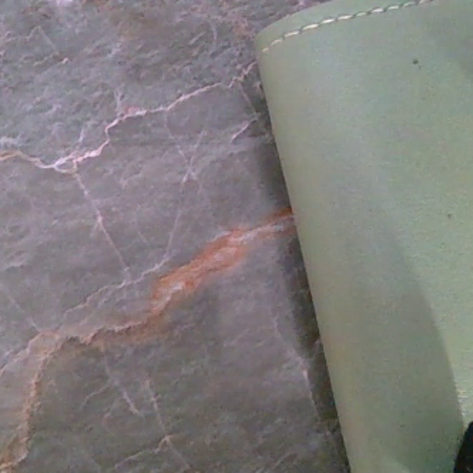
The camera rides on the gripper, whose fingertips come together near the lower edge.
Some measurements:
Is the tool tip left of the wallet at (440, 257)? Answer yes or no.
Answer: Yes.
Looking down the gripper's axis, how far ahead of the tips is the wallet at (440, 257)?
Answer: 1.2 cm.
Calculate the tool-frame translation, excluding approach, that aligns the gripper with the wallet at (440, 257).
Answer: 4.1 cm to the right; 3.1 cm up.
